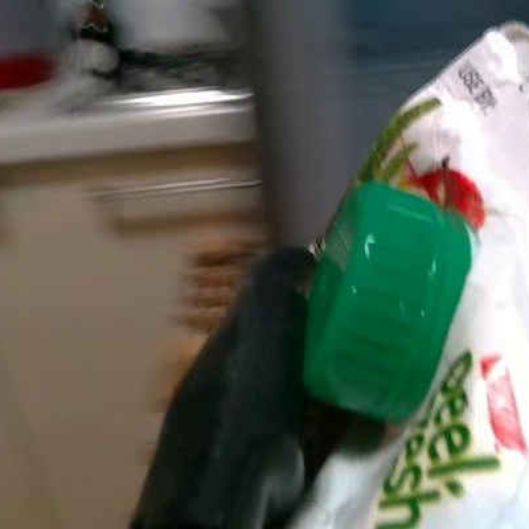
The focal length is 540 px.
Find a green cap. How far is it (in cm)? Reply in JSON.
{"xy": [397, 257], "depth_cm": 6.1}
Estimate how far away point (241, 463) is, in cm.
6.3
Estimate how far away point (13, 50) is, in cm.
87.9
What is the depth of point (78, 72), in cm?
103.8
